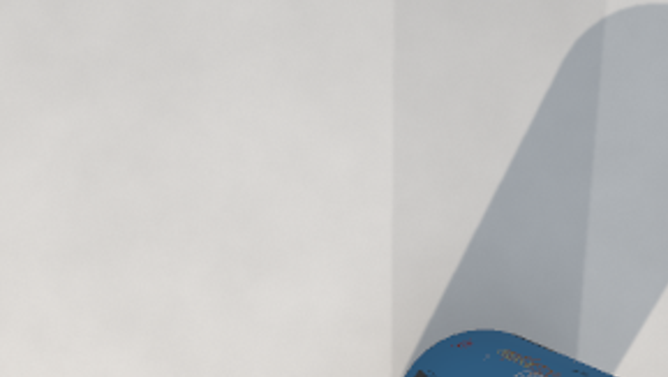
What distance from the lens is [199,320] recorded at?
0.322 meters

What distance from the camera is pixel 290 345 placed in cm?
32.5

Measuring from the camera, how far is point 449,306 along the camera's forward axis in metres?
0.332

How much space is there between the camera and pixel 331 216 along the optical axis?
0.328 metres

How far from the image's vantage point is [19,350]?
314mm

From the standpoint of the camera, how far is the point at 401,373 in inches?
12.96

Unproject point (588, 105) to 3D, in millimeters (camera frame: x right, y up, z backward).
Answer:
(92, 30, -340)

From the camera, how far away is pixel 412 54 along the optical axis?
1.094 feet

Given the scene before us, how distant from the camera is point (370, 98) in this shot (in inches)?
13.04

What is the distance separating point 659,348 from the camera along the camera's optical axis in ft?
1.116

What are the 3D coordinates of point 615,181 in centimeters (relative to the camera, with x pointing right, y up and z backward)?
(10.2, 0.2, -34.0)
